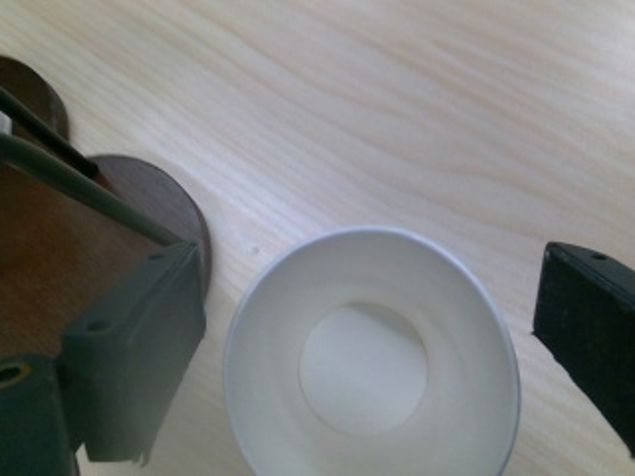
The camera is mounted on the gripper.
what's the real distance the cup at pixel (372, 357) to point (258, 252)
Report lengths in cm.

Around 6.8 centimeters.

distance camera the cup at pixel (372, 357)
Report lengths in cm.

17.9 centimeters.

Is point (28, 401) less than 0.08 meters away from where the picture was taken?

Yes.

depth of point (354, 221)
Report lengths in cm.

Approximately 19.7 centimeters.

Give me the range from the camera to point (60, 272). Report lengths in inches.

The depth is 7.5 inches.

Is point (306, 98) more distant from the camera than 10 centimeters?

Yes.

